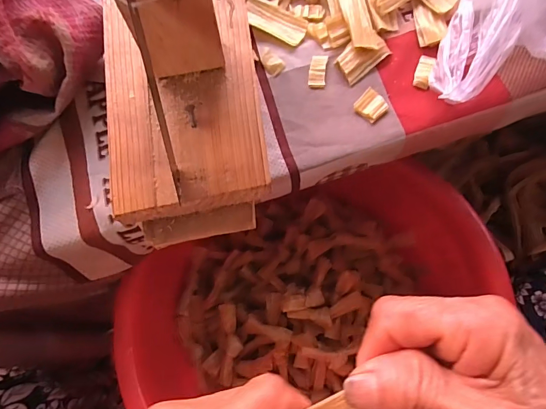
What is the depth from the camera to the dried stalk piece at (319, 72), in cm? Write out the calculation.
Edges: (319, 55), (315, 88)
Real size across the view ≈ 2.3 cm
Size in the image = √((319 - 315)² + (88 - 55)²) = 33 px
Focal length ≈ 400 px
Depth = focal length · real size / size in the image = 400 · 2.3 / 33 = 27.9 cm
